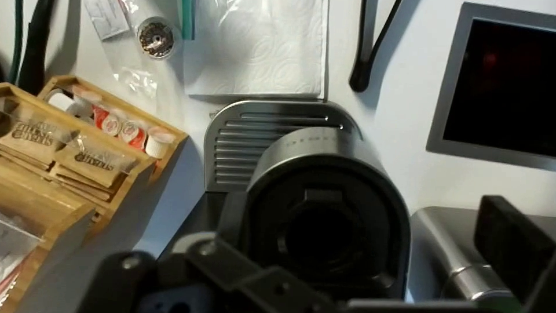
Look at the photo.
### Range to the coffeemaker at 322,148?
About 10.9 inches

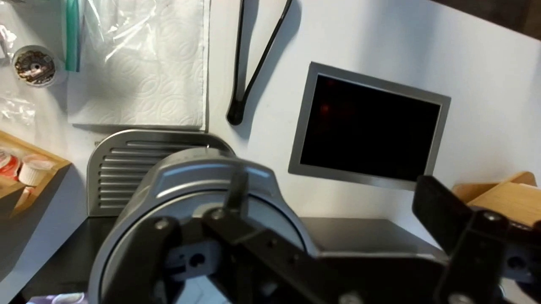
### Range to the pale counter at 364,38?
About 19.6 inches

